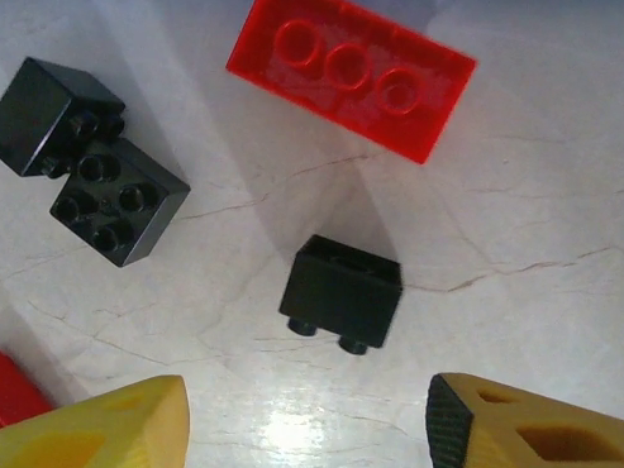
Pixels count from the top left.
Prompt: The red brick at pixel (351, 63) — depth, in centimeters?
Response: 14.0cm

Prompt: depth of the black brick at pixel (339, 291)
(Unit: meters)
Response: 0.140m

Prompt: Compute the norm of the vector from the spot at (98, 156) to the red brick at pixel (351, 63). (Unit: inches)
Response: 3.3in

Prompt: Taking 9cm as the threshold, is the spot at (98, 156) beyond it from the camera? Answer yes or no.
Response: yes

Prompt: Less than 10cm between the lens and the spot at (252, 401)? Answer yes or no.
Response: no

